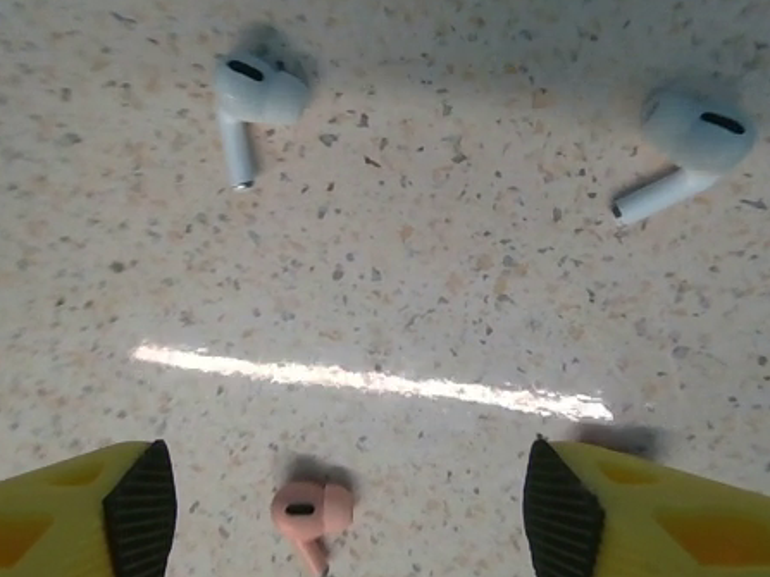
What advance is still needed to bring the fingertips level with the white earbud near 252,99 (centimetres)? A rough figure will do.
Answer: 8 centimetres
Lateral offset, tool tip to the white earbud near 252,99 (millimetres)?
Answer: left 21 millimetres
